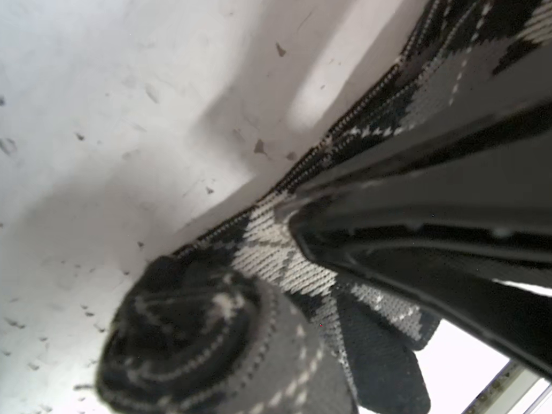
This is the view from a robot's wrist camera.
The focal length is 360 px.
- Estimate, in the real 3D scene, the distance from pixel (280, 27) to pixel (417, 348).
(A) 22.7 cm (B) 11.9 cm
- (B)
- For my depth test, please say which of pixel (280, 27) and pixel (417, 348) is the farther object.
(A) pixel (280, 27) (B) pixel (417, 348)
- (B)
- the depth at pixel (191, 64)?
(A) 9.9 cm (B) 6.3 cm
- (A)
